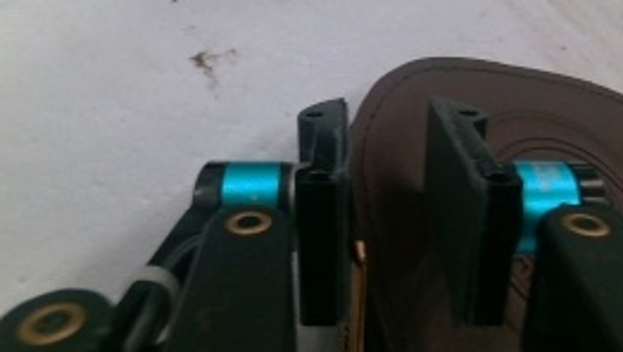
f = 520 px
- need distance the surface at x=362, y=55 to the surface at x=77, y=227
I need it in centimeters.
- Roughly 9.1 cm
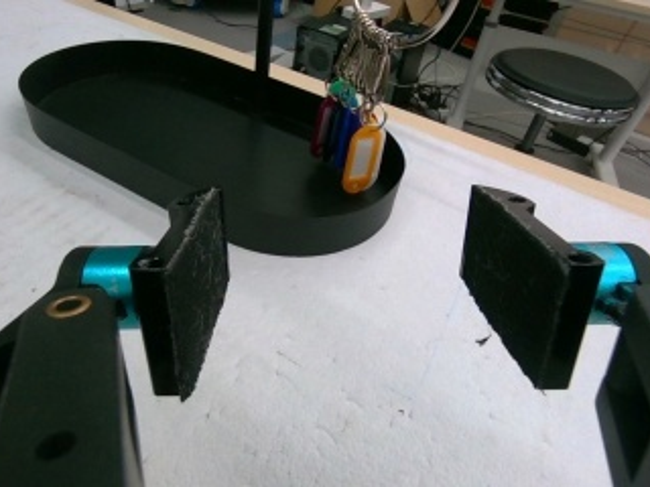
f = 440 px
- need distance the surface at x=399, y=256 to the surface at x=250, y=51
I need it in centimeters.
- Roughly 216.8 cm
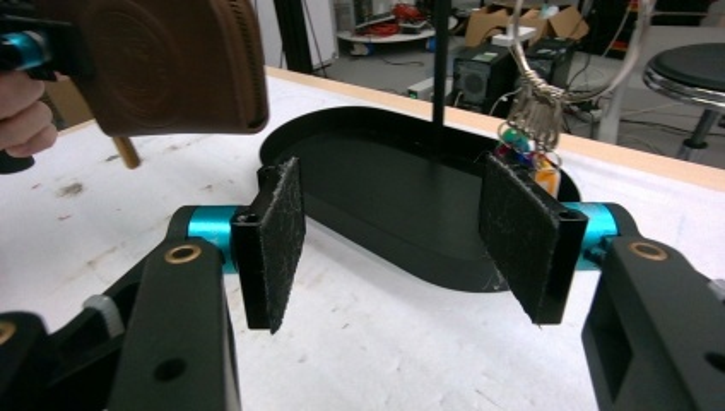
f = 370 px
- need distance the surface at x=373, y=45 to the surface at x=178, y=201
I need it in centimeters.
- Roughly 278.6 cm
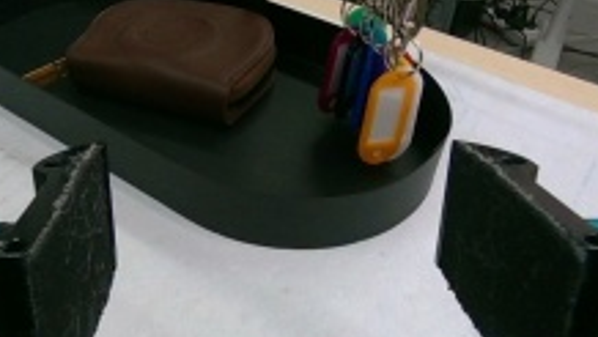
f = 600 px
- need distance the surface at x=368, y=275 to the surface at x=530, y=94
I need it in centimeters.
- Roughly 19.2 cm
